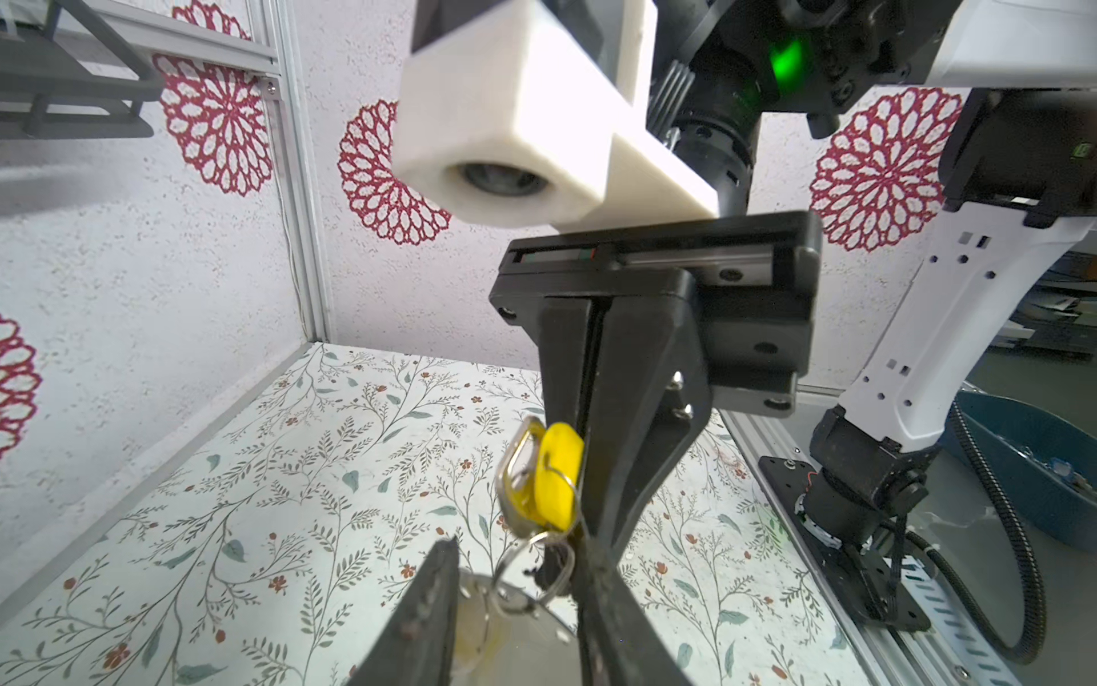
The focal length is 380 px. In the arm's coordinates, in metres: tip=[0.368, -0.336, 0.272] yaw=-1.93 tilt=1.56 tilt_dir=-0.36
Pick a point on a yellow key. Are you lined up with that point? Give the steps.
Yellow key: pixel (555, 475)
Going straight down, the gripper lands at: (512, 561)
Error right in the image ≈ 0.009 m
Error up in the image ≈ 0.009 m
Image right, in the arm's axes = (cos(yaw), sin(yaw)) = (cos(-1.93), sin(-1.93)) = (-0.352, -0.936)
Image up, in the arm's axes = (-sin(yaw), cos(yaw)) = (0.936, -0.352)
Move = error right × image right + error up × image up = 0.009 × (-0.352, -0.936) + 0.009 × (0.936, -0.352) = (0.005, -0.012) m
New position = tip + move = (0.368, -0.336) + (0.005, -0.012) = (0.373, -0.348) m
Length of the move = √(0.005² + (-0.012)²) = 0.013 m
Lined up (within 0.02 m)? 0.013 < 0.02, so yes
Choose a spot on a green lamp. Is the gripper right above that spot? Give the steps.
Green lamp: pixel (786, 56)
Going straight down, the gripper lands at: (512, 561)
Error right in the image ≈ 0.103 m
Error up in the image ≈ 0.121 m
Image right, in the arm's axes = (cos(yaw), sin(yaw)) = (cos(-1.93), sin(-1.93)) = (-0.352, -0.936)
Image up, in the arm's axes = (-sin(yaw), cos(yaw)) = (0.936, -0.352)
Move = error right × image right + error up × image up = 0.103 × (-0.352, -0.936) + 0.121 × (0.936, -0.352) = (0.077, -0.139) m
New position = tip + move = (0.368, -0.336) + (0.077, -0.139) = (0.445, -0.475) m
Length of the move = √(0.077² + (-0.139)²) = 0.159 m
Lined up (within 0.02 m)? 0.159 ≥ 0.02, so no
